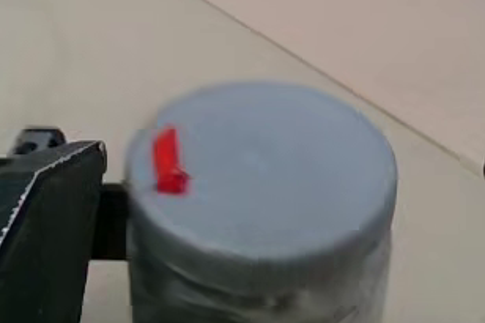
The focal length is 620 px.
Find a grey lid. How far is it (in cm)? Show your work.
Pixel: (287, 199)
Edge pixels: (128, 188), (396, 188)
Apparent size = 396 - 128 = 268 px
Real size ≈ 5.0 cm
Depth = focal length · real size / apparent size = 620 · 5.0 / 268 = 11.6 cm
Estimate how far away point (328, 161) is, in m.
0.121
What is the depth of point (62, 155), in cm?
8.6
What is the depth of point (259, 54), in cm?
37.0
